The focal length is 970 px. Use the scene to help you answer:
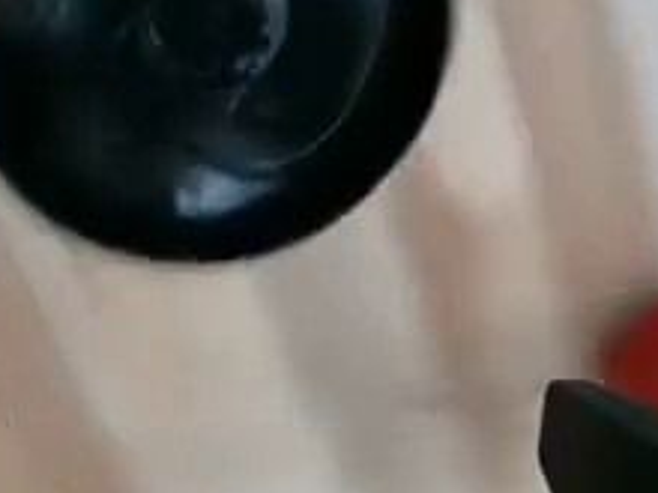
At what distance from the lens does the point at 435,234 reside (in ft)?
0.967

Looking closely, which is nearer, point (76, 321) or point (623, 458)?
point (623, 458)

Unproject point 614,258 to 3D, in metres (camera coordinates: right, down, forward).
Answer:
(0.085, 0.004, 0.313)

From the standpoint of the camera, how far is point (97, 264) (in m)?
0.271

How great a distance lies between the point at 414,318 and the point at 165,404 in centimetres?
8.0

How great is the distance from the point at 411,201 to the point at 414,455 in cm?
8.9

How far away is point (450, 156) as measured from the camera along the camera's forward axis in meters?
0.286

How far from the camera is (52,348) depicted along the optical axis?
10.95 inches

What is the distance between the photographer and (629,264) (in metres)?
0.315

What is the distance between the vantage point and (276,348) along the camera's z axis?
0.297 metres

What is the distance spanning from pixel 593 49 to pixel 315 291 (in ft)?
0.337

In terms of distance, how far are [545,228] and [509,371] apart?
49 millimetres

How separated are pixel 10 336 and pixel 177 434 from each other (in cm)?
6.2

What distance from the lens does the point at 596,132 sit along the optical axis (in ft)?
0.966

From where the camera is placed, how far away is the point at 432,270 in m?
0.299

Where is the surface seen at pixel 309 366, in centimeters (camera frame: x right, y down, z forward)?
(-0.7, 3.7, 30.2)

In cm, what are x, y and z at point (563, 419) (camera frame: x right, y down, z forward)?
(2.4, 1.8, 10.9)

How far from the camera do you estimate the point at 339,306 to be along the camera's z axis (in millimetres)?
296

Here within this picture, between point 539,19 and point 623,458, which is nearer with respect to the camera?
point 623,458

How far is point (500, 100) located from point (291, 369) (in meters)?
0.100
